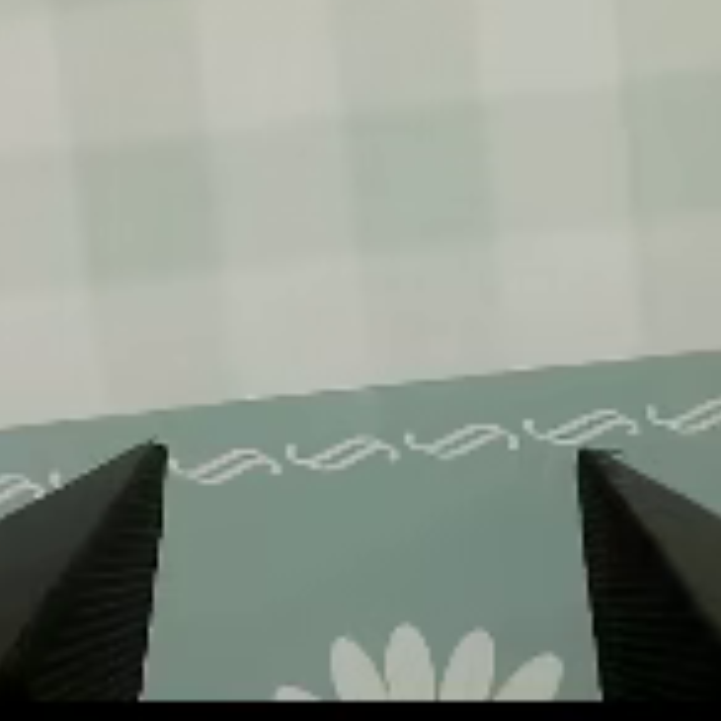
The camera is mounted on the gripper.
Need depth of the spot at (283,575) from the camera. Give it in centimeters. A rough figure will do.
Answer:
35 cm
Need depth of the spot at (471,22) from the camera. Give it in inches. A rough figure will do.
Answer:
13 in
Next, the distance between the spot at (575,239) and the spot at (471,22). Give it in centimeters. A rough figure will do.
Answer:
7 cm
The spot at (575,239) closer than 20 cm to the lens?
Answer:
No
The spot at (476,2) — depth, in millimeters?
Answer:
323 mm
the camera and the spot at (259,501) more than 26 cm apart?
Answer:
Yes
